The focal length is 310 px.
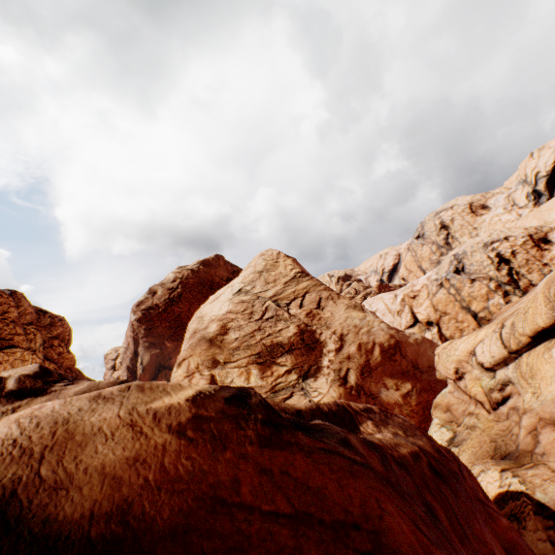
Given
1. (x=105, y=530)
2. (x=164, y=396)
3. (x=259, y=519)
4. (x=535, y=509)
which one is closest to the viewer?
(x=105, y=530)

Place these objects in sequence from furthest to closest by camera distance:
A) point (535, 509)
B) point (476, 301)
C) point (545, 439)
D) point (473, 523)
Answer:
point (476, 301) → point (545, 439) → point (535, 509) → point (473, 523)

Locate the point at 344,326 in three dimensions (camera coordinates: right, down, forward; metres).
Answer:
(6.84, 5.07, 31.60)

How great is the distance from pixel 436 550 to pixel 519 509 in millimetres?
11238

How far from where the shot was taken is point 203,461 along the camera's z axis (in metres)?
3.93

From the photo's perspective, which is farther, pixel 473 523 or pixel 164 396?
pixel 473 523

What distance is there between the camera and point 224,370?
1185 inches

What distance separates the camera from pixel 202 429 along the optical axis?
4.25 meters

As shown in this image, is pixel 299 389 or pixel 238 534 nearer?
pixel 238 534

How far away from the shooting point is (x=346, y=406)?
9.93m

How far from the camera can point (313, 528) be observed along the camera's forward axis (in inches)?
152

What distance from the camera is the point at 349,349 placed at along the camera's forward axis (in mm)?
29696

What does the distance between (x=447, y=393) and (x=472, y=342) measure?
5007mm

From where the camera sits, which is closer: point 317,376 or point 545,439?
point 545,439

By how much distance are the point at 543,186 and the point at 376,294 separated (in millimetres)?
44099

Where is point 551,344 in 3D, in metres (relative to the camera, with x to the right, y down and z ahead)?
(12.24, 3.05, 13.94)

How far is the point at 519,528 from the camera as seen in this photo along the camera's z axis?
11.6 metres

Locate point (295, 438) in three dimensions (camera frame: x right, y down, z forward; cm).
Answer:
(27, 250, 477)

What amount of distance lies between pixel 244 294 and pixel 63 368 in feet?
65.7

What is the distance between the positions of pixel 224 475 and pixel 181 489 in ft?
1.71

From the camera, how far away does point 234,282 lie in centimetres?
4143

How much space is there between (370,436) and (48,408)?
301 inches

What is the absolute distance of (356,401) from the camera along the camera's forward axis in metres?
27.2
